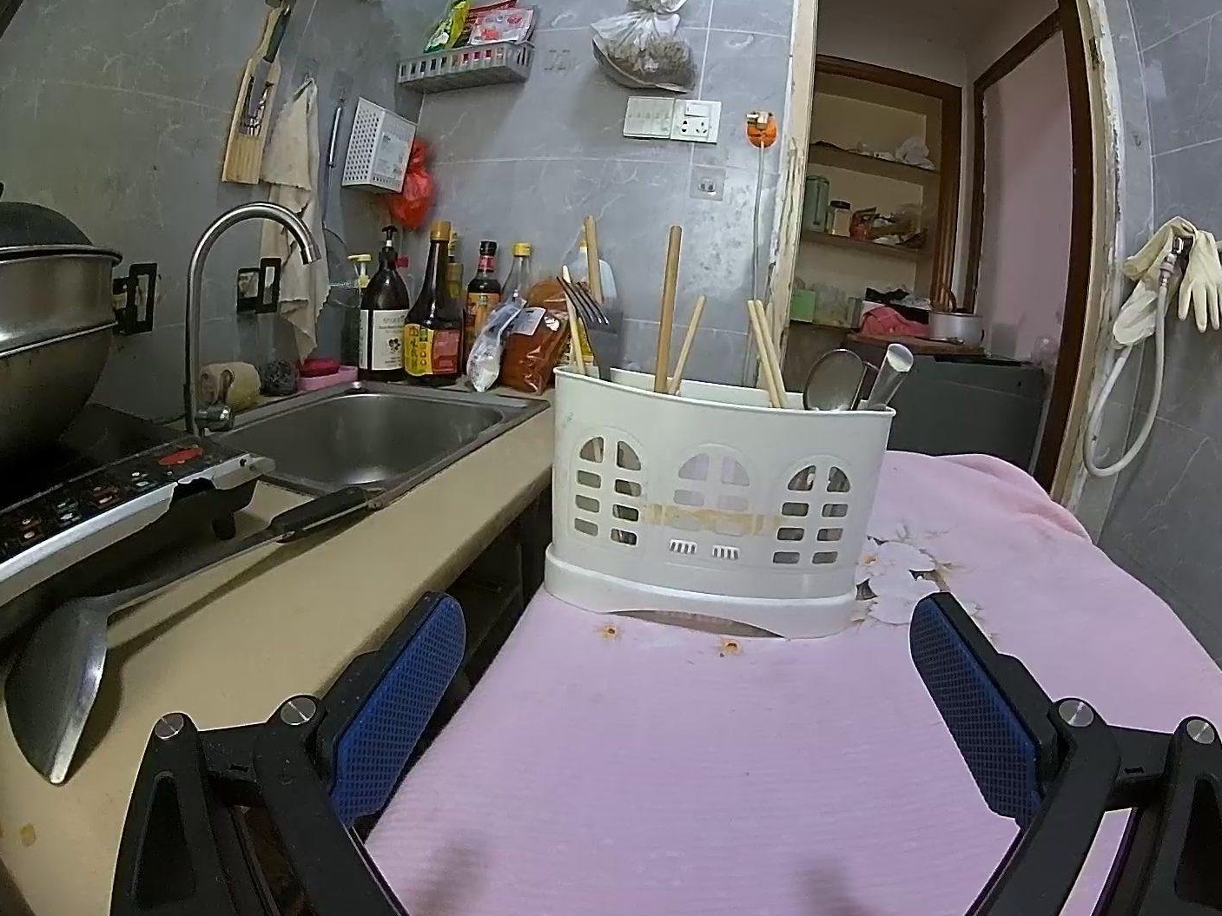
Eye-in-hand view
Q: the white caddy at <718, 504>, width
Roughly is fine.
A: 17 cm.
